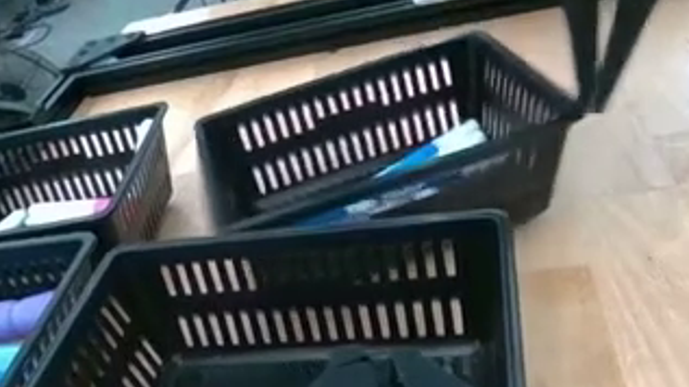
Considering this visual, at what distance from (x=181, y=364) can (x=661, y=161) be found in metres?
0.235

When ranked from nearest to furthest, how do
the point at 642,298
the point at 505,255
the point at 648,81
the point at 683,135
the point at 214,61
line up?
the point at 505,255
the point at 642,298
the point at 683,135
the point at 648,81
the point at 214,61

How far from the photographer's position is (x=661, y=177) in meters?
0.324

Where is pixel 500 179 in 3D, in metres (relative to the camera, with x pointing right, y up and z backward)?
(0.063, 0.005, -0.293)

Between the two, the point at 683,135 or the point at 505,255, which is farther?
the point at 683,135

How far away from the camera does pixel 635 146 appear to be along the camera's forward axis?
1.143 feet

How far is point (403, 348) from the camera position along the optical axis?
0.880 ft

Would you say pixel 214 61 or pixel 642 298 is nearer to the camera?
pixel 642 298

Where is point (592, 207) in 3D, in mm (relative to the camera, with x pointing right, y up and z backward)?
(109, -7, -317)

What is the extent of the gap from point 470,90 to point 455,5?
166 millimetres

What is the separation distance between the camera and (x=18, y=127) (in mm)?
504

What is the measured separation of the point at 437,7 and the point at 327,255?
1.014 feet

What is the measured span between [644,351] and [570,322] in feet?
0.090

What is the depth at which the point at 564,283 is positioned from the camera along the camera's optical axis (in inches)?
11.07

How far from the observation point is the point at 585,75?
29.1 cm

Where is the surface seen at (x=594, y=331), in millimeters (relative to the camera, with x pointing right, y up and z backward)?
(90, -50, -257)

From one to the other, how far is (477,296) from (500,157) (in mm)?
62

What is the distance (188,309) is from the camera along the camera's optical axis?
0.284m

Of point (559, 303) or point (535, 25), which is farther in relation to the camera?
point (535, 25)

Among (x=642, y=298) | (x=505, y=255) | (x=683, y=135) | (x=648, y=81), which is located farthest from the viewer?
(x=648, y=81)

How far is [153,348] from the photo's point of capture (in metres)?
0.282

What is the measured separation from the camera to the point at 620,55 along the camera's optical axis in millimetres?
286

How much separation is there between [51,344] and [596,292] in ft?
0.659
